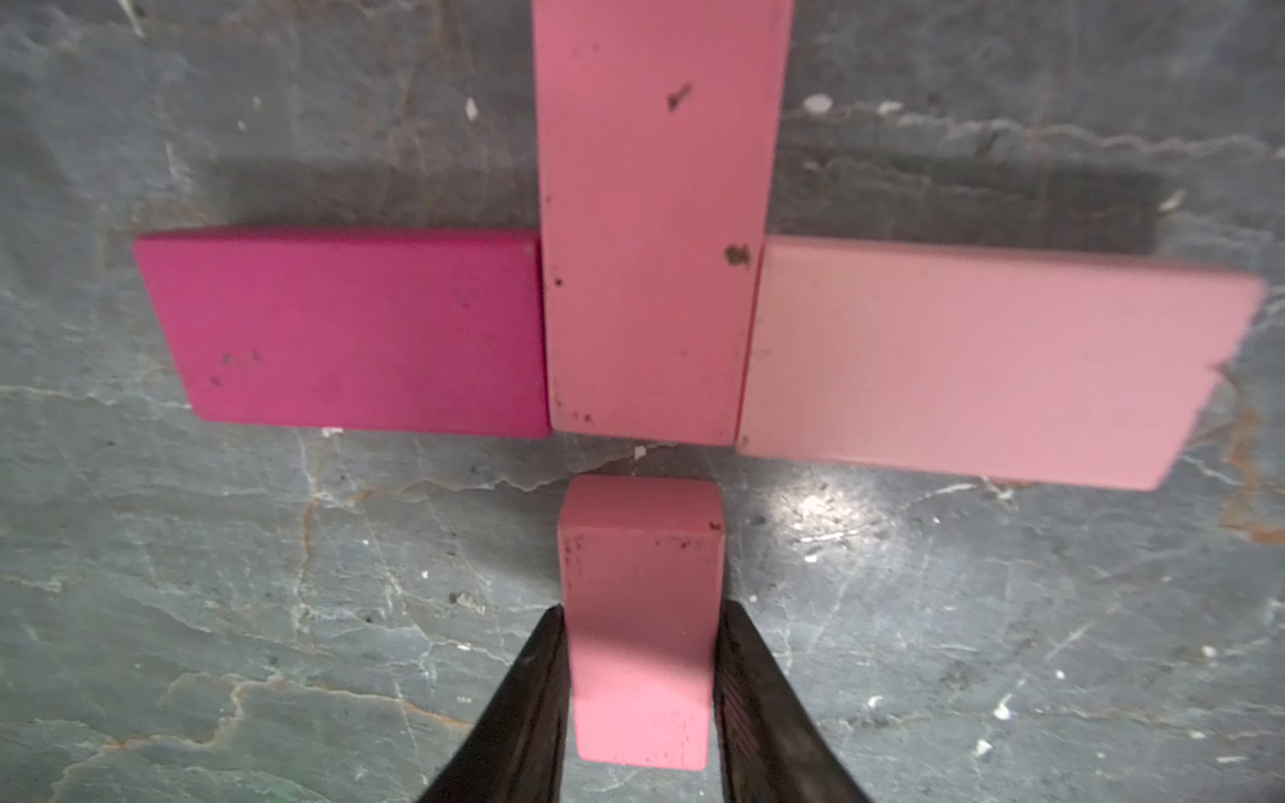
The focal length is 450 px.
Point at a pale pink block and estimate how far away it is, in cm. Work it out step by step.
Position in the image: (640, 530)
Edge pixels: (566, 618), (717, 626)
Span in pixels = √((717 − 566)² + (626 − 618)²) = 151 px
True span ≈ 2.8 cm
Depth = focal length × true span ÷ span in pixels = 450 × 2.8 ÷ 151 = 8.3 cm
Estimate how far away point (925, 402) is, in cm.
6.3
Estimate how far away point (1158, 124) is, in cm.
6.1
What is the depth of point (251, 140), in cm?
7.2
